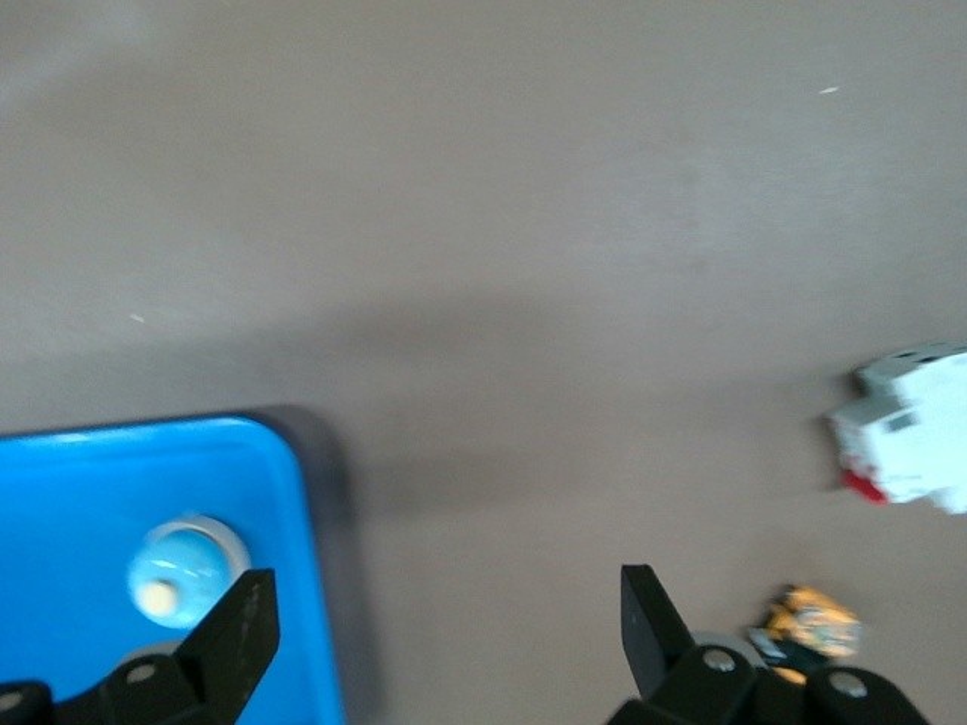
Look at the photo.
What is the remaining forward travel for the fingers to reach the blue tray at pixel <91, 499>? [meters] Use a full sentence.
The blue tray at pixel <91, 499> lies ahead of the gripper tips, along the gripper axis, by 0.202 meters.
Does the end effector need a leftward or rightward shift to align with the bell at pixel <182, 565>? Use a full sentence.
With the gripper as reference, the bell at pixel <182, 565> sits to the left.
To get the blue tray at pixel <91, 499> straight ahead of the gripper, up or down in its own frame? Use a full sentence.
For pointing at the blue tray at pixel <91, 499>, the required vertical shift in gripper coordinates is down.
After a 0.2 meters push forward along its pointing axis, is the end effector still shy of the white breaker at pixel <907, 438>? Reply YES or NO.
NO
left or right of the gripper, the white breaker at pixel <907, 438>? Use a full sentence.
In this image, the white breaker at pixel <907, 438> sits on the gripper's right.
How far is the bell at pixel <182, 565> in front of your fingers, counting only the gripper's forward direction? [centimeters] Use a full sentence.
To be level with the bell at pixel <182, 565>, the gripper must still advance 16.1 centimeters.
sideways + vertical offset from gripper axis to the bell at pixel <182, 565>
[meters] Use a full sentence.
Aligning the claw with the bell at pixel <182, 565> in the gripper's own frame takes 0.162 meters left and 0.074 meters down.
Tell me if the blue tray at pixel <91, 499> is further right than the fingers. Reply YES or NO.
NO
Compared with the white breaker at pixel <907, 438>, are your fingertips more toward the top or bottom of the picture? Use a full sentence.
The fingertips are closer to the bottom edge than the white breaker at pixel <907, 438>.
